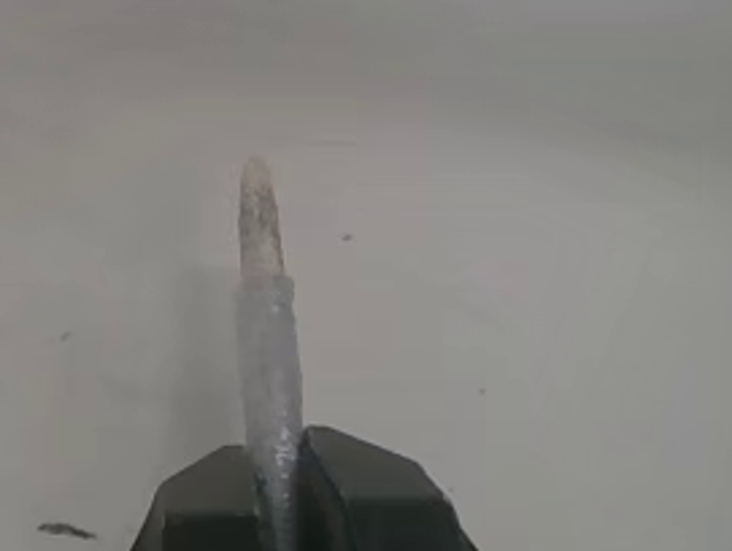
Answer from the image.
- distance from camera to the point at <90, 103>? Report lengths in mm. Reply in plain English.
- I'd estimate 152 millimetres.
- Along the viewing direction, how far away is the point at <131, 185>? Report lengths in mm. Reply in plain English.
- 144 millimetres.
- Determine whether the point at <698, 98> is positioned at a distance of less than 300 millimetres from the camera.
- yes
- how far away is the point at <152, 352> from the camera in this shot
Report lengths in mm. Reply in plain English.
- The camera is 128 millimetres from the point at <152, 352>.
